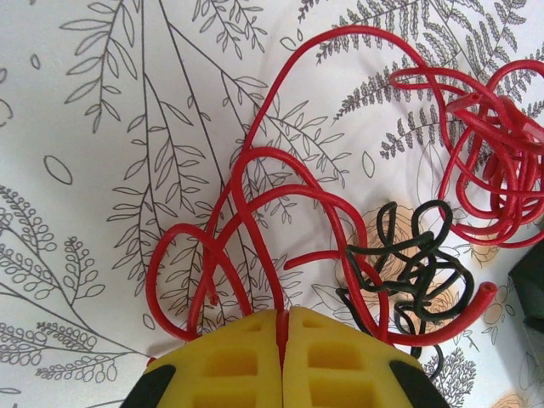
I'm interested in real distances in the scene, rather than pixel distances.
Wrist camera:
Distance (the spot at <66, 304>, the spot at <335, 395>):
0.07 metres
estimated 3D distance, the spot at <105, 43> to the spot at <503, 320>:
0.20 metres
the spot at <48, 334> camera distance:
0.08 metres
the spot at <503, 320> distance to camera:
0.16 metres
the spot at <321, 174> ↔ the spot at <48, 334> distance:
0.09 metres
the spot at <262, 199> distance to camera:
0.10 metres
